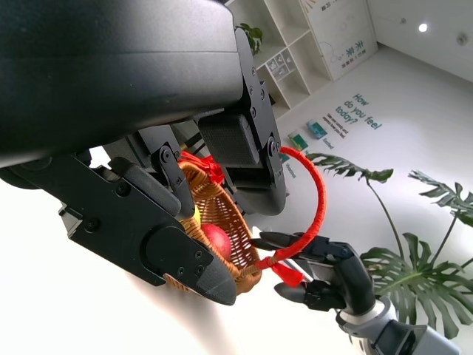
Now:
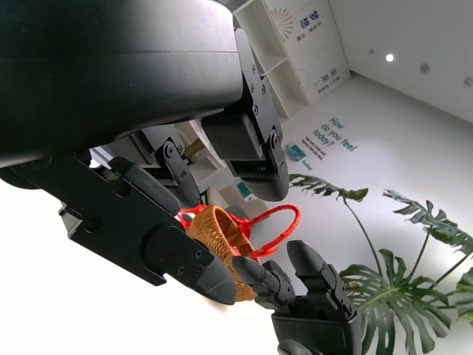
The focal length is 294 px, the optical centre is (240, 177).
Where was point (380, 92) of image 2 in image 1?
[410, 66]
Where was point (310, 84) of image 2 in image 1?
[334, 58]
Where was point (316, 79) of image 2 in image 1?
[341, 52]
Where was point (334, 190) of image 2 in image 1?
[357, 170]
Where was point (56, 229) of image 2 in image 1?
hidden
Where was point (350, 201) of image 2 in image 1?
[373, 182]
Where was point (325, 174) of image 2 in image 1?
[347, 153]
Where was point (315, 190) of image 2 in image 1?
[337, 170]
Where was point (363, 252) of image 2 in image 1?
[385, 235]
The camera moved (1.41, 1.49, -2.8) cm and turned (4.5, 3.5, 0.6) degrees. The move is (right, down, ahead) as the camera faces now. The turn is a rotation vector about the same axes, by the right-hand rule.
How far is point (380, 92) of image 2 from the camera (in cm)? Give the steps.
In image 1: (410, 66)
Lens distortion: small
Without the rotation = (410, 66) rotated by (-4.5, -3.5, -0.6) degrees = (382, 93)
Disparity in x = 382 − 380 = 2 px, too small to triangulate
Depth by eye ≈ 368.2 cm
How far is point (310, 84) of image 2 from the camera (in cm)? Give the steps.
In image 1: (334, 58)
Lens distortion: small
Without the rotation = (334, 58) rotated by (-4.5, -3.5, -0.6) degrees = (311, 85)
Disparity in x = 311 − 310 = 1 px, too small to triangulate
Depth by eye ≈ 407.1 cm
